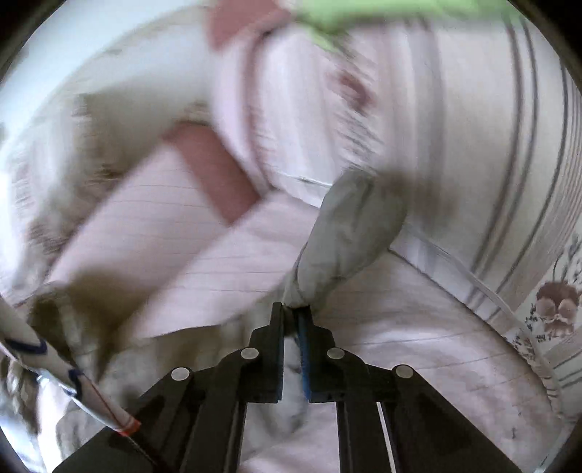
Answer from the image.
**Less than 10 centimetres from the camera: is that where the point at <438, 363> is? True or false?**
false

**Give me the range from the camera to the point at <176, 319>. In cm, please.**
33.9 centimetres

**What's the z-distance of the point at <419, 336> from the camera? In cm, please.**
19.8 centimetres

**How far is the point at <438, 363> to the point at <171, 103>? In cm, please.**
78.5 centimetres

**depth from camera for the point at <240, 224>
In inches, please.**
17.4 inches

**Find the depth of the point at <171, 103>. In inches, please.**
18.6 inches

